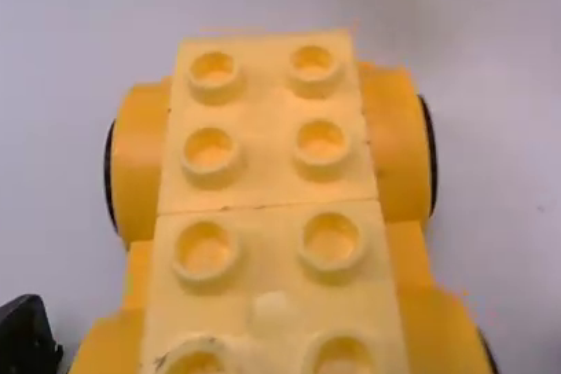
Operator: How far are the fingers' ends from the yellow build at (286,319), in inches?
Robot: 1.2 inches.
